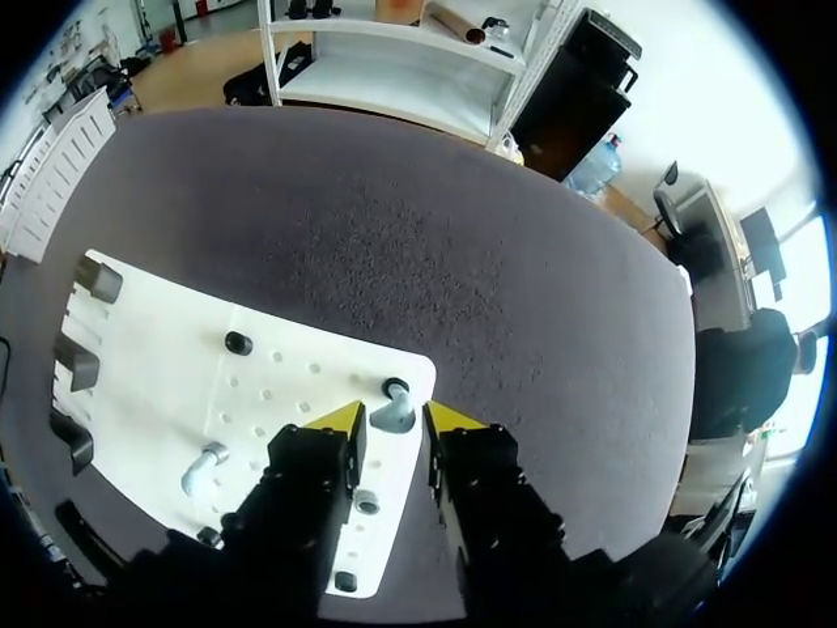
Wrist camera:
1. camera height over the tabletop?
The camera is 14.5 cm above the tabletop.
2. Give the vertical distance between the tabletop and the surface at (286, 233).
Measured up from the tabletop, the surface at (286, 233) is at 0.0 cm.
